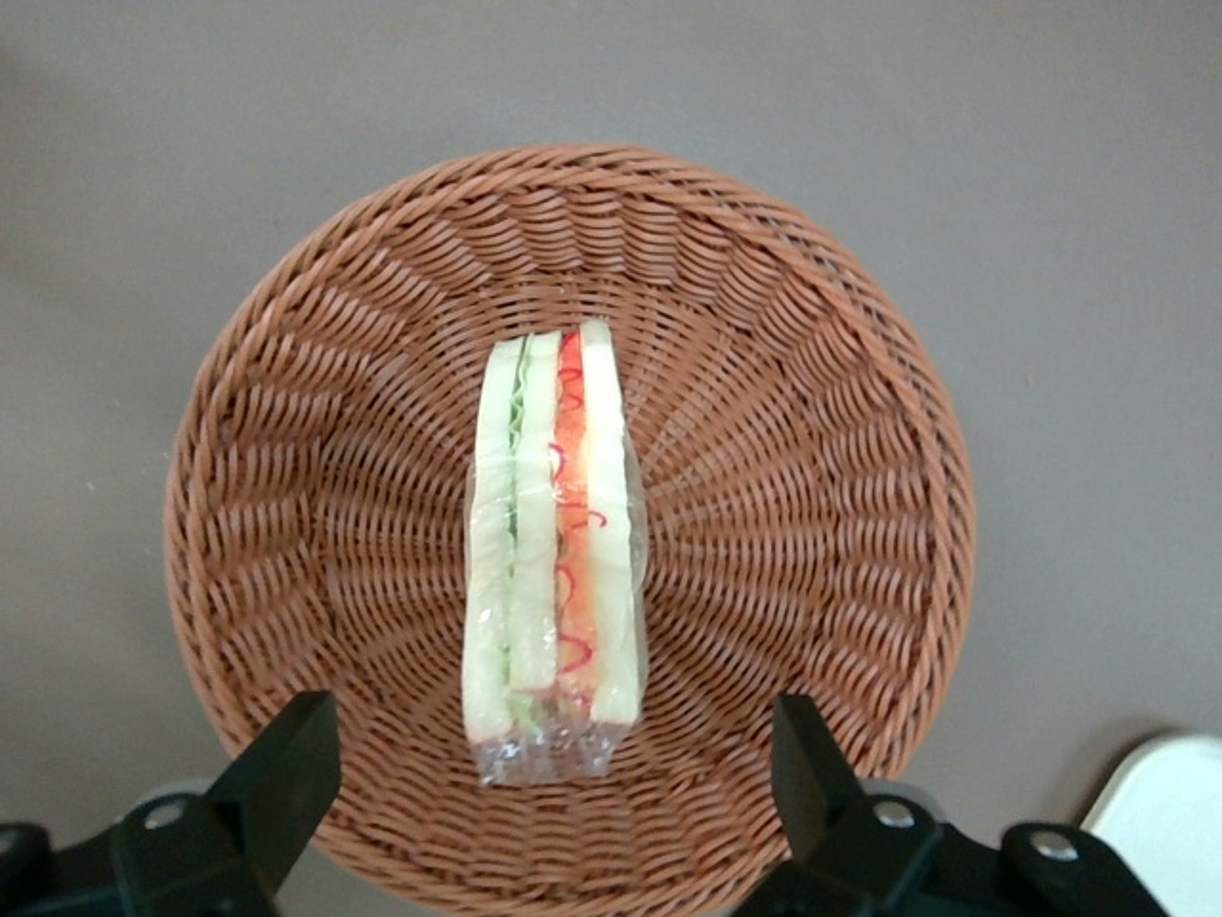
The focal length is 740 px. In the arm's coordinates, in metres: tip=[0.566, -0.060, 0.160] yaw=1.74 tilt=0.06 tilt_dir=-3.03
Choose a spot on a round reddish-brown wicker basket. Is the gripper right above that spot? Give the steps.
Round reddish-brown wicker basket: pixel (802, 480)
Going straight down, the gripper lands at: (570, 647)
Offset right in the image ≈ 0.091 m
Offset up in the image ≈ 0.031 m
Image right, in the arm's axes = (cos(yaw), sin(yaw)) = (cos(1.74), sin(1.74)) = (-0.168, 0.986)
Image up, in the arm's axes = (-sin(yaw), cos(yaw)) = (-0.986, -0.168)
Move = offset right × image right + offset up × image up = 0.091 × (-0.168, 0.986) + 0.031 × (-0.986, -0.168) = (-0.046, 0.085) m
Goal = tip + move = (0.566, -0.060) + (-0.046, 0.085) = (0.520, 0.025) m
Length of the move = √((-0.046)² + 0.085²) = 0.097 m
Lined up (within 0.02 m)? 0.097 ≥ 0.02, so no
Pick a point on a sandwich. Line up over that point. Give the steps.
Sandwich: pixel (556, 554)
Going straight down, the gripper lands at: (570, 647)
Offset right in the image ≈ -0.005 m
Offset up in the image ≈ 0.021 m
Image right, in the arm's axes = (cos(yaw), sin(yaw)) = (cos(1.74), sin(1.74)) = (-0.168, 0.986)
Image up, in the arm's axes = (-sin(yaw), cos(yaw)) = (-0.986, -0.168)
Move = offset right × image right + offset up × image up = -0.005 × (-0.168, 0.986) + 0.021 × (-0.986, -0.168) = (-0.020, -0.008) m
Goal = tip + move = (0.566, -0.060) + (-0.020, -0.008) = (0.546, -0.068) m
Length of the move = √((-0.020)² + (-0.008)²) = 0.022 m
Lined up to begin with (within 0.02 m)? 0.022 ≥ 0.02, so no
